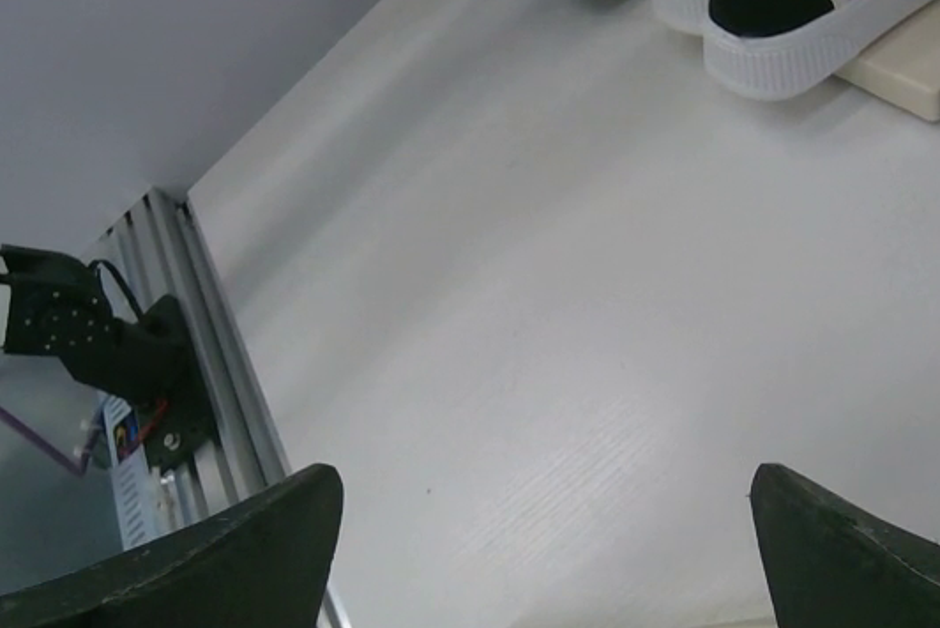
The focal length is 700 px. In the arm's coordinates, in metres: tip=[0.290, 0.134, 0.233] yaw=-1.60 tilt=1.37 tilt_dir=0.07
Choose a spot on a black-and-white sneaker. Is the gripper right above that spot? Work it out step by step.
Black-and-white sneaker: pixel (787, 22)
Spot straight below the gripper: (739, 624)
Gap right in the picture: about 0.074 m
Gap up in the picture: about 0.287 m
Picture right, in the arm's axes = (cos(yaw), sin(yaw)) = (cos(-1.60), sin(-1.60)) = (-0.029, -1.000)
Picture up, in the arm's axes = (-sin(yaw), cos(yaw)) = (1.000, -0.029)
Move = gap right * picture right + gap up * picture up = 0.074 * (-0.029, -1.000) + 0.287 * (1.000, -0.029) = (0.285, -0.082) m
Goal = tip + move = (0.290, 0.134) + (0.285, -0.082) = (0.575, 0.052) m
Distance to move = sqrt(0.285^2 + (-0.082)^2) = 0.297 m
Lined up (within 0.02 m)? 0.297 >= 0.02, so no
